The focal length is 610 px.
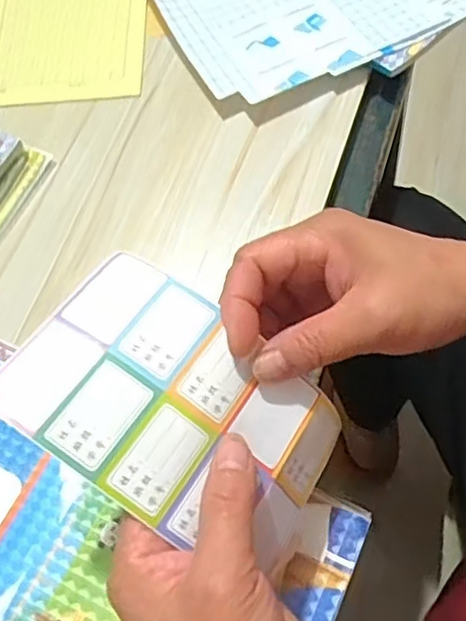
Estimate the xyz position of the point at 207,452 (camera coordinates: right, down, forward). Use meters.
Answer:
(-0.010, 0.058, 0.253)

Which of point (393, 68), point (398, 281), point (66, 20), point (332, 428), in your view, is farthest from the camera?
point (66, 20)

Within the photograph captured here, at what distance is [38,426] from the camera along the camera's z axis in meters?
0.241

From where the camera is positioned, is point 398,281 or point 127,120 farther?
point 127,120

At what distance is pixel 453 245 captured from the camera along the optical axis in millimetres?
263

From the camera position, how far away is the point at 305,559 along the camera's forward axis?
1.011ft

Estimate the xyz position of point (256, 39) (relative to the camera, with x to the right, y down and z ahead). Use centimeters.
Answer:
(1.8, -20.6, 45.6)

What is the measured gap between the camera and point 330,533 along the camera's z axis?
31.1 centimetres

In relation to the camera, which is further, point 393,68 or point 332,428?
point 393,68

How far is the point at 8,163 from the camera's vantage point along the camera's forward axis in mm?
433

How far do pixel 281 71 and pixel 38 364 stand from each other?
11.55 inches

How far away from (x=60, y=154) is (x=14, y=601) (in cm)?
29.3

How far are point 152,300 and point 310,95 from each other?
0.245 meters

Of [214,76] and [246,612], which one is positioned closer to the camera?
[246,612]

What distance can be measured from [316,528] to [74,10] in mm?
446

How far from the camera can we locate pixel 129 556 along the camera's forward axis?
0.234 metres

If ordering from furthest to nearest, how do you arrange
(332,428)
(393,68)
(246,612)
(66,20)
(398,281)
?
(66,20) > (393,68) > (332,428) > (398,281) > (246,612)

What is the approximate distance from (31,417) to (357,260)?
0.144 m

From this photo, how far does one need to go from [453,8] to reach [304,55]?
124 mm

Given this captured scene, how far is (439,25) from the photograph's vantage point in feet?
1.460

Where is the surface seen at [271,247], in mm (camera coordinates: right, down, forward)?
(17, -27, 256)

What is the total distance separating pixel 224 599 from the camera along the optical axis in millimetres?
206

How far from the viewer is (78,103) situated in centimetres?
46.6
